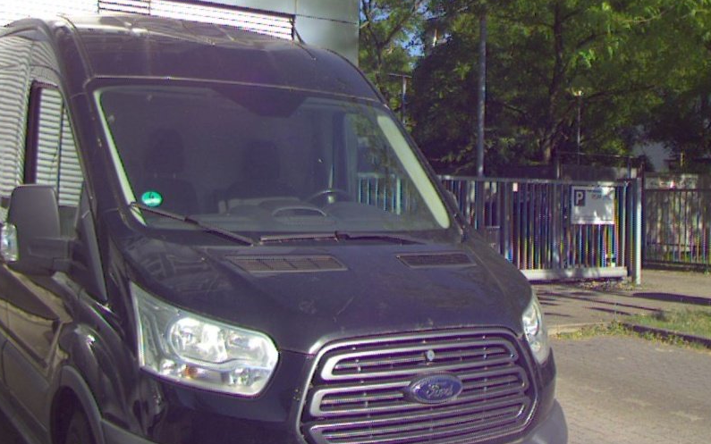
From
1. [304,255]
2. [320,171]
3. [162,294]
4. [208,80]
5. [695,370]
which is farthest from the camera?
[695,370]

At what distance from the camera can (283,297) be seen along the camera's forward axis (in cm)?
298

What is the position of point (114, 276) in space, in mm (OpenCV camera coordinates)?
(-846, 184, 3057)

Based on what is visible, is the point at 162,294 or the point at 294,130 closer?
the point at 162,294

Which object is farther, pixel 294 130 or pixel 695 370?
pixel 695 370

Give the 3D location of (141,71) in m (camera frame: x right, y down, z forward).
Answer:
(-0.98, -0.66, 3.95)

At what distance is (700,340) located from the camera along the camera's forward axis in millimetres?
9283

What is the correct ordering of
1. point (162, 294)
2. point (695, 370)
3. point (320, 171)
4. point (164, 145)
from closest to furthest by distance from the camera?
point (162, 294) < point (164, 145) < point (320, 171) < point (695, 370)

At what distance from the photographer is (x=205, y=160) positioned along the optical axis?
5123 mm

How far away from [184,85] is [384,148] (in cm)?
107

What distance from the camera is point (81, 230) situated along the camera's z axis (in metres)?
3.35

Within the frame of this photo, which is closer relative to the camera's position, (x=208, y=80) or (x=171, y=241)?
(x=171, y=241)

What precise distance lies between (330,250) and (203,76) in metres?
1.27

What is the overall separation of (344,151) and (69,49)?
1857 millimetres

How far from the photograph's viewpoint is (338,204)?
396 centimetres

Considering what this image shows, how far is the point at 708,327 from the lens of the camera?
31.2ft

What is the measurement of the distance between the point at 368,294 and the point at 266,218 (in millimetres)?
647

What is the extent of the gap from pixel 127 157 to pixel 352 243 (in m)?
1.89

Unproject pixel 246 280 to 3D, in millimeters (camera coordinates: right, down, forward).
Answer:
(-375, 188, 3008)

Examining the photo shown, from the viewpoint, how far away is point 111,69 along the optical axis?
154 inches

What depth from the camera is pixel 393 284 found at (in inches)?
128

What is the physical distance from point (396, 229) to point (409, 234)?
0.33ft

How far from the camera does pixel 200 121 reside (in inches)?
197
